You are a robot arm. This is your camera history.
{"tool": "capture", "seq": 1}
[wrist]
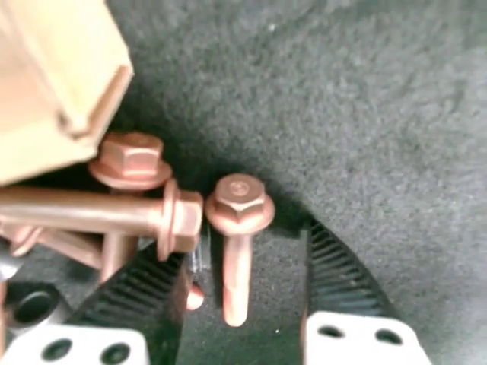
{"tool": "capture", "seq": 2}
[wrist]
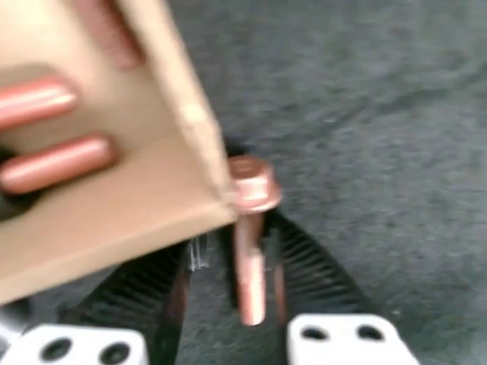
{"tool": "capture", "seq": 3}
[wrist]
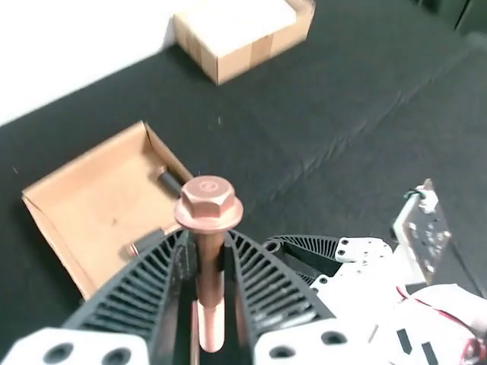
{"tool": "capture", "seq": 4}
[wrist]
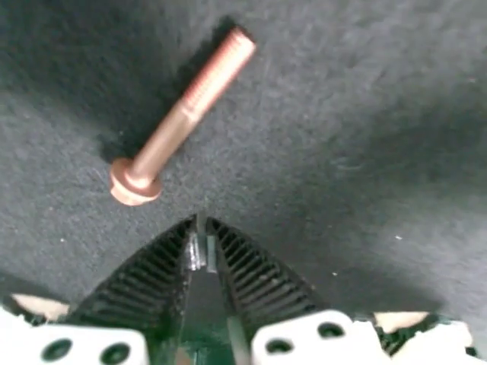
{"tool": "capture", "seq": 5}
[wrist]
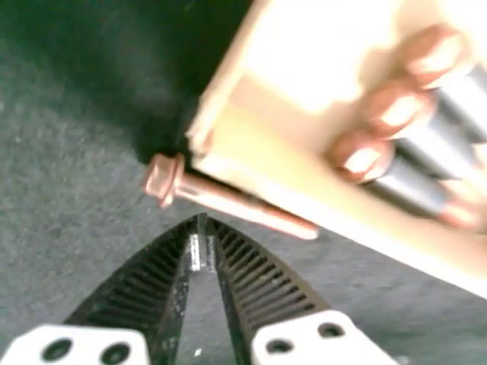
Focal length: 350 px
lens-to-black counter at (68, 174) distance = 0.134 m.
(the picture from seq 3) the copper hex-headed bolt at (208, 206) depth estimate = 0.103 m.
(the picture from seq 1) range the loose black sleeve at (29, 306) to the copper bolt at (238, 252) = 0.079 m.
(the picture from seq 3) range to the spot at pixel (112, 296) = 0.087 m.
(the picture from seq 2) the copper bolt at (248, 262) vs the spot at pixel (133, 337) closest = The spot at pixel (133, 337).
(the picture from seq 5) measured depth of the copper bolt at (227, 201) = 0.140 m.
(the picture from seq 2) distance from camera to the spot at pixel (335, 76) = 0.085 m.
